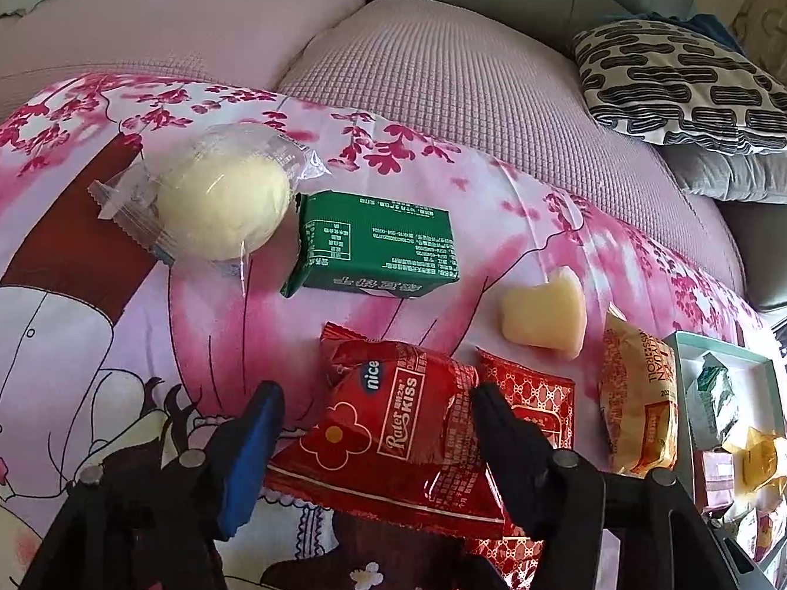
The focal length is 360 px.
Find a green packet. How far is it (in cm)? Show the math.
Location: (376, 249)
Opposite edges: (370, 293), (371, 197)
Span in the image = sqrt((371 - 370)**2 + (293 - 197)**2) = 96 px
Real span ~ 4.4 cm
Depth = focal length * real span / span in the image = 360 * 4.4 / 96 = 16.5 cm
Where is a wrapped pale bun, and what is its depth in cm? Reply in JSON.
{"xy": [223, 207], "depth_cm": 12.1}
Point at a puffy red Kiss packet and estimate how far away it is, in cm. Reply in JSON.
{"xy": [400, 438], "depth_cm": 9.9}
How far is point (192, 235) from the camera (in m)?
0.121
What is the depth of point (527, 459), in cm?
7.5
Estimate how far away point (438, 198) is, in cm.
20.9
